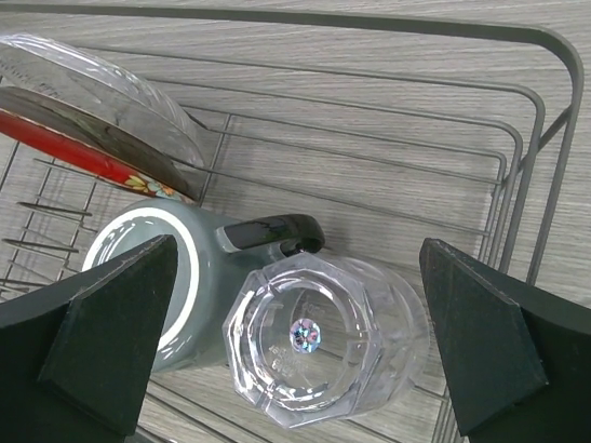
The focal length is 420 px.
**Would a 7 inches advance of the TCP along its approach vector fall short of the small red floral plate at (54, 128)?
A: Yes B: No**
B

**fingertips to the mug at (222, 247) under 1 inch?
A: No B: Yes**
A

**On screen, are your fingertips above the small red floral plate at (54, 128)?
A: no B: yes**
A

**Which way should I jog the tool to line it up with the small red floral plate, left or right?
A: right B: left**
B

